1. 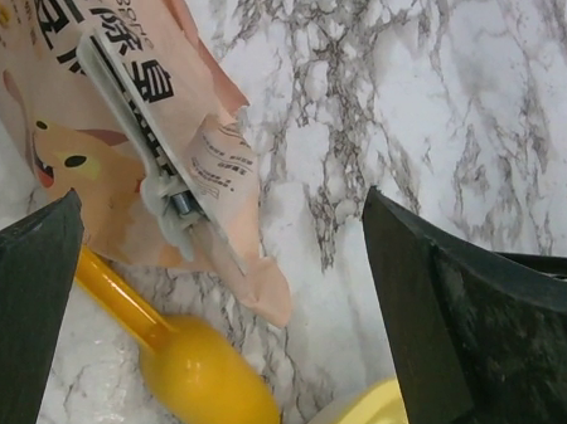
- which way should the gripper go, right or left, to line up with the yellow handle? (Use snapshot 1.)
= left
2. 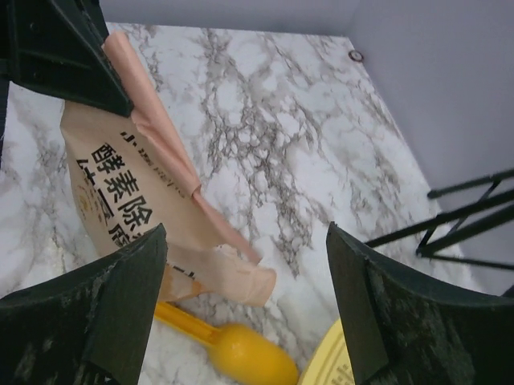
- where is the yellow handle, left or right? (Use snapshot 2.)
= left
